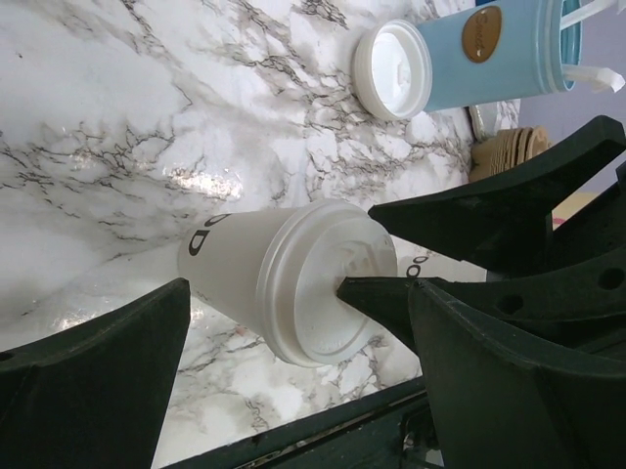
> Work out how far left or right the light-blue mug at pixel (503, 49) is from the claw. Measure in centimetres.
It's 19.3 cm to the right.
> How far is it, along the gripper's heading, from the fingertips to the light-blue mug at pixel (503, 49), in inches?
Something like 12.0 in.
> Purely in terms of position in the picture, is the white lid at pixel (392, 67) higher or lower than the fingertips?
The white lid at pixel (392, 67) is higher in the picture.
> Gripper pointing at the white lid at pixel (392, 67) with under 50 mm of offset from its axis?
nope
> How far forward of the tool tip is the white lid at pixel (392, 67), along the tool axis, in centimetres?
That'd be 30.0 cm.
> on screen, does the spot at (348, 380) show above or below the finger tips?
The spot at (348, 380) appears below the finger tips in the frame.
